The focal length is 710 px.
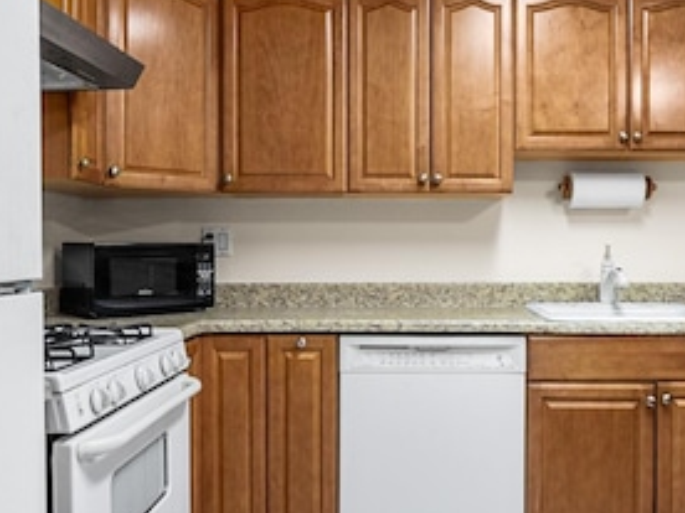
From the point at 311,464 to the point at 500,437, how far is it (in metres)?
0.61

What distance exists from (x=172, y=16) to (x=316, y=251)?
100 cm

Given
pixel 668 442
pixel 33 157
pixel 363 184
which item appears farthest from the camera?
pixel 363 184

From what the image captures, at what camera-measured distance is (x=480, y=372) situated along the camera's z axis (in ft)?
7.26

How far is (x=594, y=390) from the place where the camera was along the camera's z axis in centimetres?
218

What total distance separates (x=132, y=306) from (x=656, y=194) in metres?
2.03

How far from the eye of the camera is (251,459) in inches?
90.0

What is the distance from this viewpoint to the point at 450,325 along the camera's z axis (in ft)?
7.25

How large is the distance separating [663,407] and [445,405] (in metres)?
0.69

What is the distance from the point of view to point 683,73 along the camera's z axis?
245 cm

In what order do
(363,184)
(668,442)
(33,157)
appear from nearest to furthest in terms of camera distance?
(33,157) < (668,442) < (363,184)

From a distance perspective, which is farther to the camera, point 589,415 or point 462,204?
point 462,204

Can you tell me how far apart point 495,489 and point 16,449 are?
161cm

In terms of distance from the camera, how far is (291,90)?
2.53 m

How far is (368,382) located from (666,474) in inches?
38.9

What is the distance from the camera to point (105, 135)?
87.6 inches

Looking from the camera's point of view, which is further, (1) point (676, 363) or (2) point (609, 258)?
(2) point (609, 258)

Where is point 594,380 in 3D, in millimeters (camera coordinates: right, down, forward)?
(809, 395, 2185)

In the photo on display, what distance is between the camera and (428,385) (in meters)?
2.23

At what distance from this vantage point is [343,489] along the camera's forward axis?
226cm

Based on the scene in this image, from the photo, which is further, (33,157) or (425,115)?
(425,115)

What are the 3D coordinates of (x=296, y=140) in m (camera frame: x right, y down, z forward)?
(-0.15, -0.41, 2.53)

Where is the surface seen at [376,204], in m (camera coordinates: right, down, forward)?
(0.15, -0.21, 2.81)
